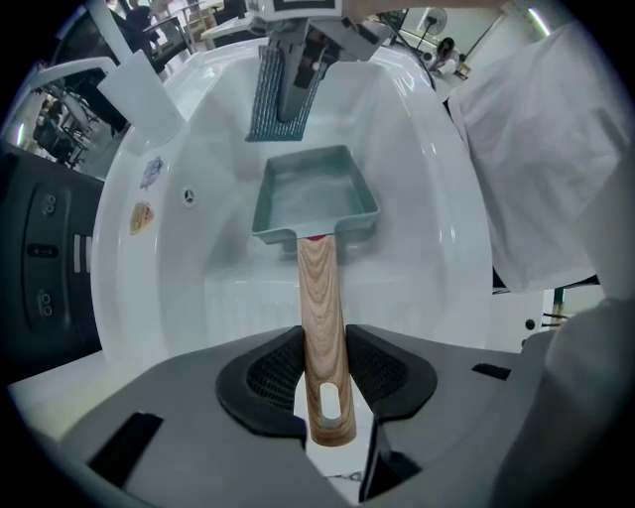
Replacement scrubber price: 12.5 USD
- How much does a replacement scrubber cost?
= A replacement scrubber costs 12.5 USD.
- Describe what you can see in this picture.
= A gripper holds a square green pan by its handle over a white basin, while another gripper at the top holds a blue-green scrubber.
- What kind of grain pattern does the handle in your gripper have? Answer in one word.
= Wood
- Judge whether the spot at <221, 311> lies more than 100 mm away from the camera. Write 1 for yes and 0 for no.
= 1
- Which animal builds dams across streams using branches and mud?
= The beaver
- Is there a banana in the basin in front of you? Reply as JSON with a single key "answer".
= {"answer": "no"}
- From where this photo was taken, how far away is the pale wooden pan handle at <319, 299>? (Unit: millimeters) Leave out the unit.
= 105
